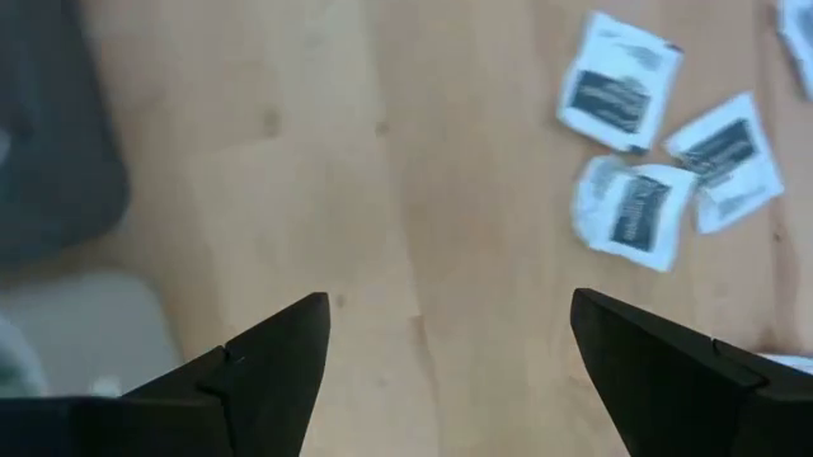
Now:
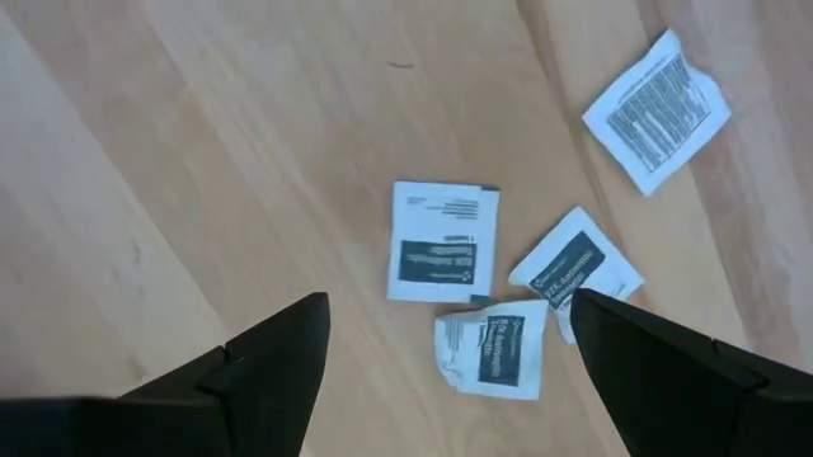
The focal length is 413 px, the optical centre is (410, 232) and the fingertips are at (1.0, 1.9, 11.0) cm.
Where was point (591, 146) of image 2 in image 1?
[773, 38]
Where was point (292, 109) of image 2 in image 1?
out of view
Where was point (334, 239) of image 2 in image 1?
[521, 47]
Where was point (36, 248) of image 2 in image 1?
out of view
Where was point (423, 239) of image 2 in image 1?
[604, 72]
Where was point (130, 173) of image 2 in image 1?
out of view
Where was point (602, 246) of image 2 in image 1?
[755, 139]
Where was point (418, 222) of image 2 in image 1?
[604, 55]
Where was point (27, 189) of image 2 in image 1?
out of view
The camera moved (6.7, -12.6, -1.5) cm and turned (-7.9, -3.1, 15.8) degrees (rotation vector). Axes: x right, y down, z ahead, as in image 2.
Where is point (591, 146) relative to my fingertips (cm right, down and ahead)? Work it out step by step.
In image 1: (773, 38)
Lens distortion: small
With the camera's turn undone = (773, 38) rotated by (7.9, 3.1, -15.8) degrees = (768, -162)
Disparity in y = -162 - 146 = -308 px
Pixels from centre = -162 - 232 = -394 px
Depth = (focal length * move down - pixels from centre * move ahead) / disparity = (413 * (-12.6) - (-394) * (-1.5)) / (-308) = (-5203.8 - 591) / (-308) = -5794.8 / (-308) = 18.8 cm
Right of the camera = (x - centre x) * depth / focal length = (591 - 410) * 18.8 / 413 = 8.2 cm
Down from the camera = (y - centre y) * depth / focal length = (146 - 232) * 18.8 / 413 = -3.9 cm
Offset = (right, down, depth) - fingertips = (8.2, -3.9, 18.8) - (1.0, 1.9, 11.0) = (7.2, -5.8, 7.8) cm
Would the fingertips close on that exact spot? no
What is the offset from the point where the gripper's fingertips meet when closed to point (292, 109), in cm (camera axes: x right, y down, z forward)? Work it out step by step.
In image 1: out of view, so can't triangulate
Depth ~ 17.2 cm
Right of the camera = (x - centre x) * depth / focal length = (292 - 410) * 17.2 / 413 = -4.9 cm
Down from the camera = (y - centre y) * depth / focal length = (109 - 232) * 17.2 / 413 = -5.1 cm
Offset = (right, down, depth) - fingertips = (-4.9, -5.1, 17.2) - (1.0, 1.9, 11.0) = (-5.9, -7.0, 6.2) cm
Would the fingertips close on that exact spot? no
